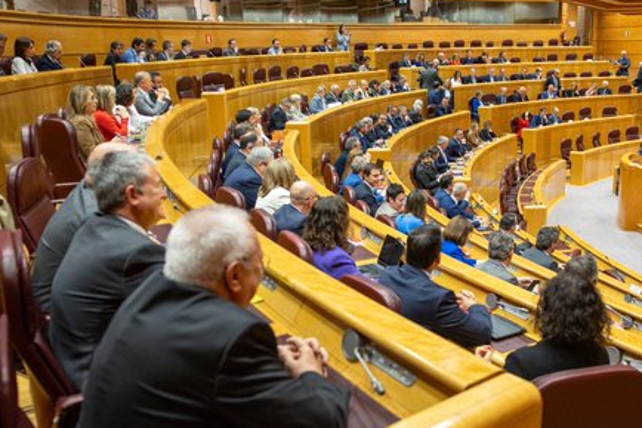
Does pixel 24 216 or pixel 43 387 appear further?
pixel 24 216

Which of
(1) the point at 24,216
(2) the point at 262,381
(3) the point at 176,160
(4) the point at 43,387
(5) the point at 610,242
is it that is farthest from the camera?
(5) the point at 610,242

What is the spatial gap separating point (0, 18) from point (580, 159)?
10.1 metres

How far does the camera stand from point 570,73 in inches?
667

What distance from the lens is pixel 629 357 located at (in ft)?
7.06

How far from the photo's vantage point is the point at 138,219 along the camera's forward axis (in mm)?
2073

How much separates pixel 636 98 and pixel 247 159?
547 inches

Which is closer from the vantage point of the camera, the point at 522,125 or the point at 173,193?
the point at 173,193

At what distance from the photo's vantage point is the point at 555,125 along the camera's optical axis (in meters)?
13.5

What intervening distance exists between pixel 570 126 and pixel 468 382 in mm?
13575

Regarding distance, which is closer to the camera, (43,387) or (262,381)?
(262,381)

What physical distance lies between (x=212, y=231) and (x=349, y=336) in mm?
381

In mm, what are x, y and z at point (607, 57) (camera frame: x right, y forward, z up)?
(8546, 19999, 4691)

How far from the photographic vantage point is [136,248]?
181 centimetres

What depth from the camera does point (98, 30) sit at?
32.3 ft

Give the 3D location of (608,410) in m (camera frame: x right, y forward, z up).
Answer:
(0.67, 1.53, -0.46)

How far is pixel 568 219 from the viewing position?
10713mm

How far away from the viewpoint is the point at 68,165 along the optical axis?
3.96 m

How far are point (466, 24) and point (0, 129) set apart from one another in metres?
17.5

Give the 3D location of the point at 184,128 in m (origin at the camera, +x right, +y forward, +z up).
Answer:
(-1.15, 6.03, 0.72)

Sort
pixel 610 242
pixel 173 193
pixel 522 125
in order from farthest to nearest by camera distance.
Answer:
pixel 522 125 → pixel 610 242 → pixel 173 193

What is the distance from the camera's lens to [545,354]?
1871 mm

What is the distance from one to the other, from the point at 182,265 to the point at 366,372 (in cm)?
43
